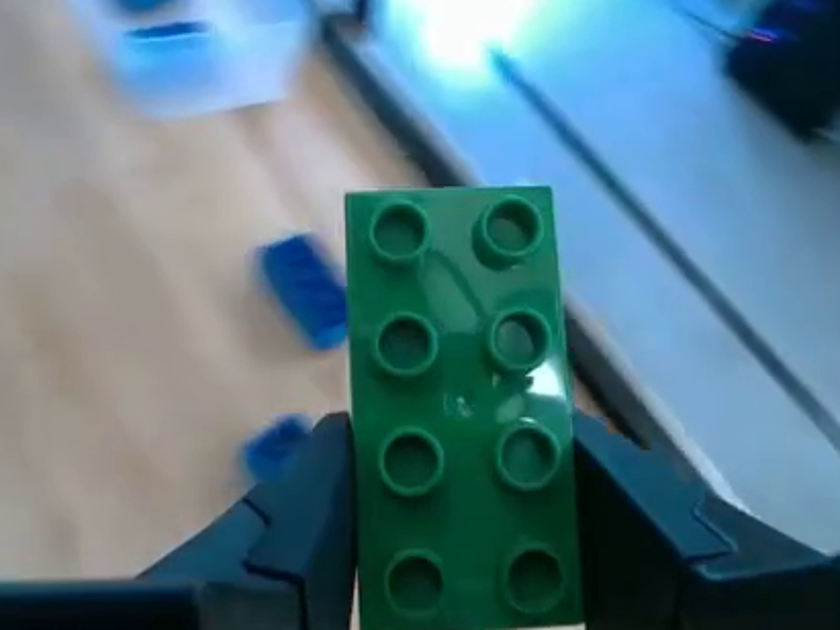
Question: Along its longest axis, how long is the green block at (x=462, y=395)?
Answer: 6.3 centimetres

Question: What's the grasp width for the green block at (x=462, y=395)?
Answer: 3.1 centimetres

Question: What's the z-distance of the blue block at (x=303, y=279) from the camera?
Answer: 36.6 centimetres

